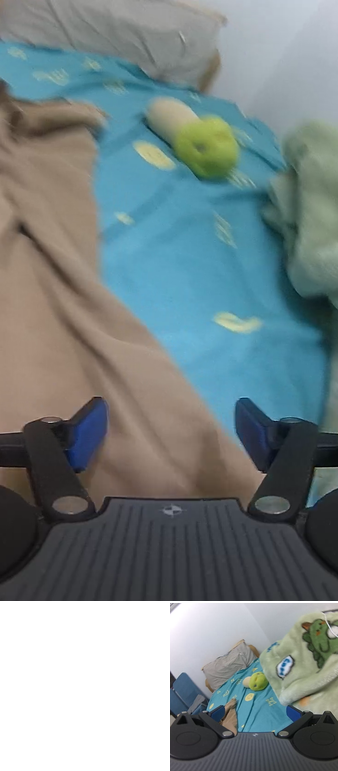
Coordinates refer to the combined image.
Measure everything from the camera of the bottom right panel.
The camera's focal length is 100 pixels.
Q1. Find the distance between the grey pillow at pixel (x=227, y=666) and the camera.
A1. 42.7in

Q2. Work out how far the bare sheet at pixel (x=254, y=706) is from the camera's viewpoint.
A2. 19.5in

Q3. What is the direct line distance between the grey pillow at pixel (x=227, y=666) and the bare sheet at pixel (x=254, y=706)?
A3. 29.6in

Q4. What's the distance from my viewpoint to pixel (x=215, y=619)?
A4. 39.4in

